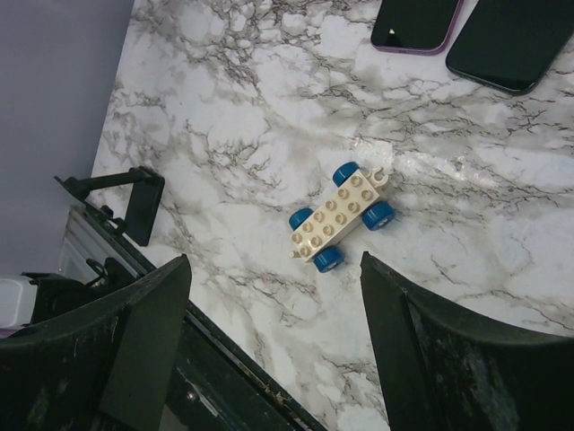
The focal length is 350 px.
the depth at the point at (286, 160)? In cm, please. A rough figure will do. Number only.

39

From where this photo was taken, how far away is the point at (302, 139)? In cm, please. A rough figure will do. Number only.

37

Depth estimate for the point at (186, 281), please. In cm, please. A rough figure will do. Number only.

14

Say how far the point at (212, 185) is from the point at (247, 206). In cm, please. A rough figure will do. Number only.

7

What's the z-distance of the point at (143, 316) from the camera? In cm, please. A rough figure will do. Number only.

10

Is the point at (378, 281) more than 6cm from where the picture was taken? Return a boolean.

true

